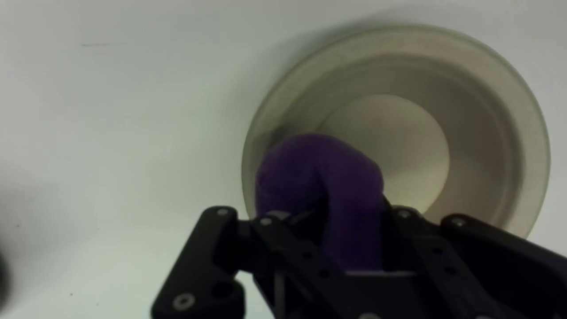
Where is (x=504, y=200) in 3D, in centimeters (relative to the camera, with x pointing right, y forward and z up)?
(11.6, 17.3, -2.1)

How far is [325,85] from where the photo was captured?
176 millimetres

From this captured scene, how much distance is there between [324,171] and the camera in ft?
0.472

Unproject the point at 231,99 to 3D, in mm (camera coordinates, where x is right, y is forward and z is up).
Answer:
(-34, 203, 38)

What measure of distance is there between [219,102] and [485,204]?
0.166 meters

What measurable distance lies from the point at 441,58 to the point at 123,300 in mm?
272

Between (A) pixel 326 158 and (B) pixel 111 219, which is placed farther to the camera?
(B) pixel 111 219

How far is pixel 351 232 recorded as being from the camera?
10.7 cm

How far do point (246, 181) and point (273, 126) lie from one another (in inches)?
1.39

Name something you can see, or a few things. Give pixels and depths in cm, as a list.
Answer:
- toy (319,165): 14.7 cm
- plate (479,115): 17.1 cm

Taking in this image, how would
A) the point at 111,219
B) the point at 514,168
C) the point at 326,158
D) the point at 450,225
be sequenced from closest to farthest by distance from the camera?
1. the point at 450,225
2. the point at 326,158
3. the point at 514,168
4. the point at 111,219

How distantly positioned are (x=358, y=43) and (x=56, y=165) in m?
0.214

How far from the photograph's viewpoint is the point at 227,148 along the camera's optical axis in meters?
0.212

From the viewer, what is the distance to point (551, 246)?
214 millimetres

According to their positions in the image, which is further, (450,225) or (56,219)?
(56,219)

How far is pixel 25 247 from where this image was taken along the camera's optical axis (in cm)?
24.6

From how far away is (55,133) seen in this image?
8.61 inches

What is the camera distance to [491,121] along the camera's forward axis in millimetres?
168
